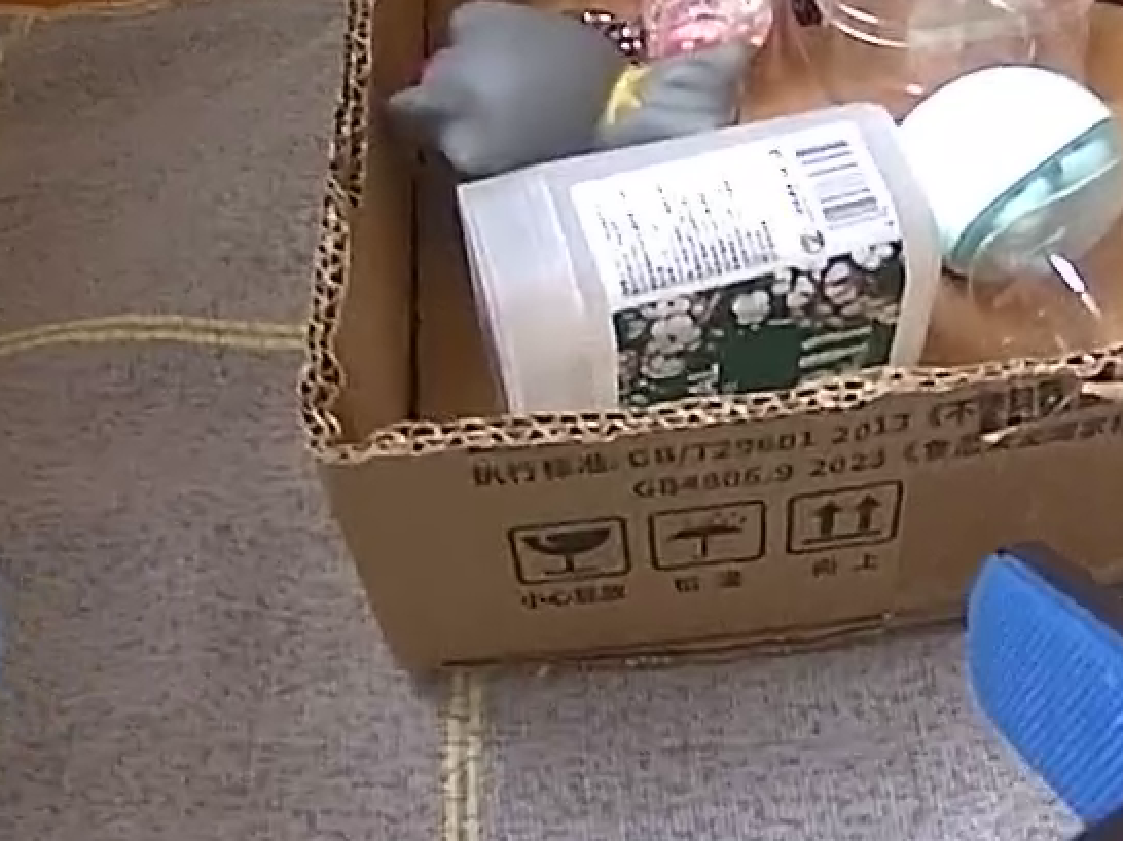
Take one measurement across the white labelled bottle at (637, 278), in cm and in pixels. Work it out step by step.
Actual span ≈ 8.3 cm
Endpoints: (476, 308), (931, 226)
Span in pixels = √((931 − 476)² + (308 − 226)²) = 462 px
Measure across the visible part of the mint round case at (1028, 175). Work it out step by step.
Actual span ≈ 4.9 cm
Endpoints: (990, 69), (1063, 272)
Span in pixels = √((1063 − 990)² + (272 − 69)²) = 216 px
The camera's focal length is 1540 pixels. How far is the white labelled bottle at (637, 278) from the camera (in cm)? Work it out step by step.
Distance from the camera = focal length × actual span / span in pixels = 1540 × 8.3 / 462 = 27.7 cm
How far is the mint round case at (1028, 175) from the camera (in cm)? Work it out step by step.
Distance from the camera = focal length × actual span / span in pixels = 1540 × 4.9 / 216 = 34.9 cm
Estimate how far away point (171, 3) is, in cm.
46.2
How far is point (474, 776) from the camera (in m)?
0.28
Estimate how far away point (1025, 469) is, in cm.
25.2
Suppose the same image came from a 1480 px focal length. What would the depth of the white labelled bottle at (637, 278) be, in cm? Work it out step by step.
Distance from the camera = focal length × actual span / span in pixels = 1480 × 8.3 / 462 = 26.6 cm
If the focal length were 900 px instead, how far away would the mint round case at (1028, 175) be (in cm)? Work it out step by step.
Distance from the camera = focal length × actual span / span in pixels = 900 × 4.9 / 216 = 20.4 cm
